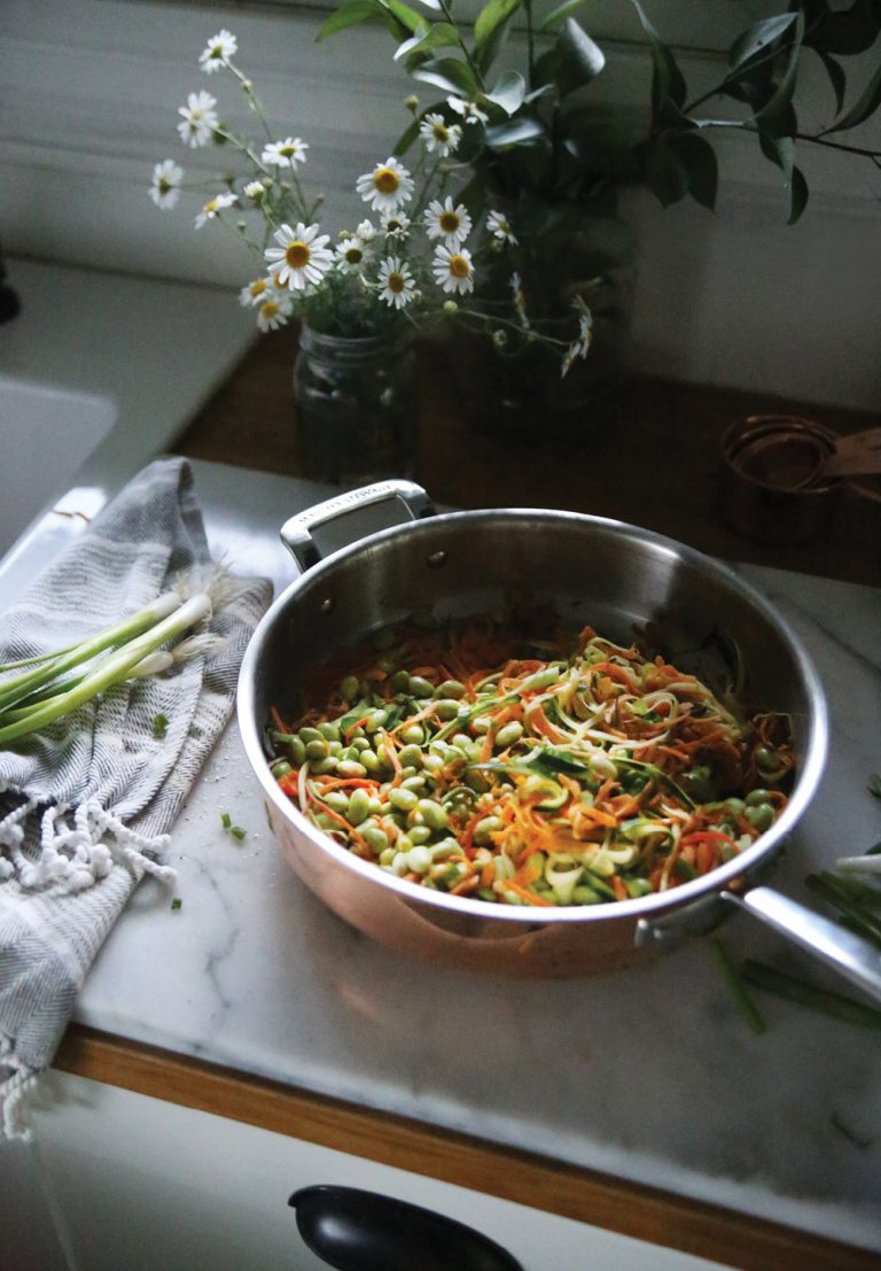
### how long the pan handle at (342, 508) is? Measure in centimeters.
8.8cm, roughly.

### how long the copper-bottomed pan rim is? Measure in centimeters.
29.6cm, roughly.

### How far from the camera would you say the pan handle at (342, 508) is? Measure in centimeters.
Looks like 110.2cm.

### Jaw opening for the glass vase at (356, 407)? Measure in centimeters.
7.9cm or so.

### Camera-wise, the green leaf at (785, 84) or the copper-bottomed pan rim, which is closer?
It looks like the copper-bottomed pan rim is nearer.

